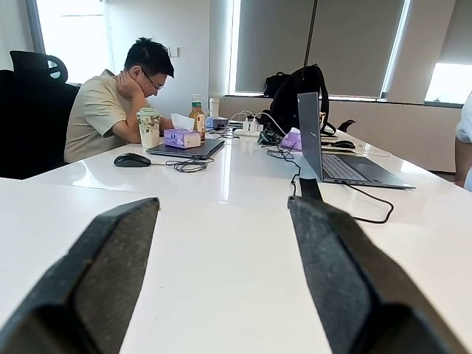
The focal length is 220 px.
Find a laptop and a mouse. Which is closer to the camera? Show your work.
Laptop: at (200, 153), depth ≈ 80.9 cm
Mouse: at (127, 160), depth ≈ 68.5 cm
Depths: 68.5 < 80.9
Closer: mouse
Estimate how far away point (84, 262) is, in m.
0.058
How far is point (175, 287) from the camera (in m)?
0.273
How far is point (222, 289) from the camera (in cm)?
27.5
